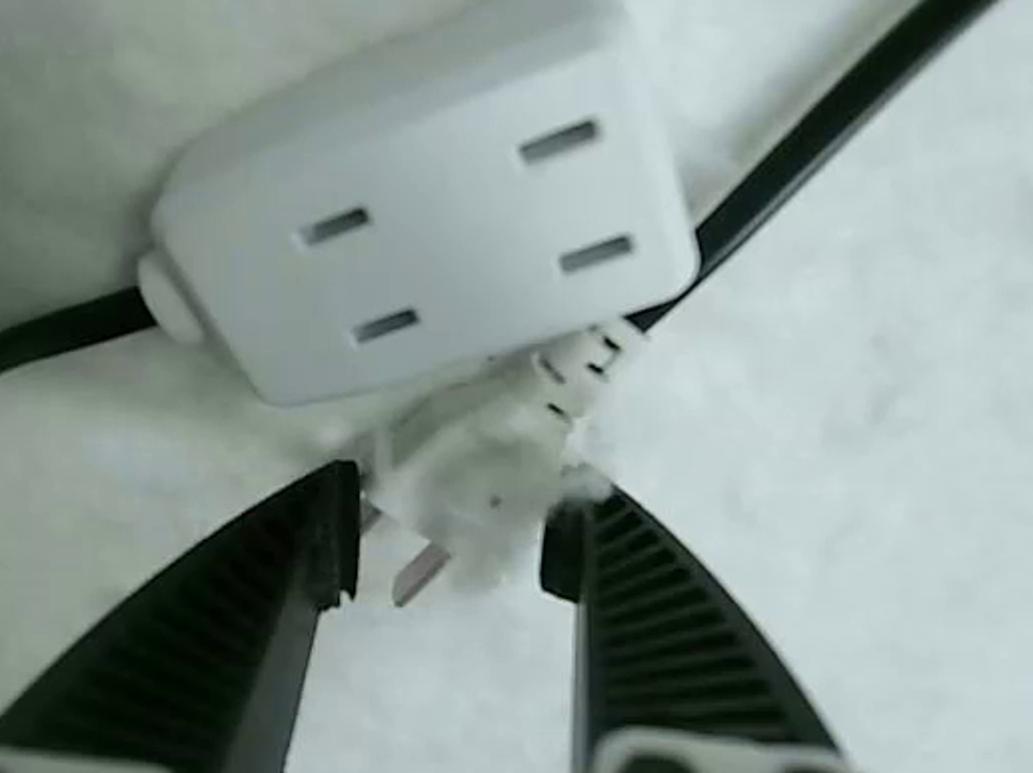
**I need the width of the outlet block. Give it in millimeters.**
A gripper closing on the outlet block needs an opening of about 34 mm.

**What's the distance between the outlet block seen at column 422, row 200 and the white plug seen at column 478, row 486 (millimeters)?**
The actual distance between the outlet block and the white plug is close to 47 mm.

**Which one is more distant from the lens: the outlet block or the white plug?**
Of the outlet block and the white plug, the more remote from the camera is the white plug.

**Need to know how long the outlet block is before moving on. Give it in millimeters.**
The actual length of the outlet block is close to 57 mm.

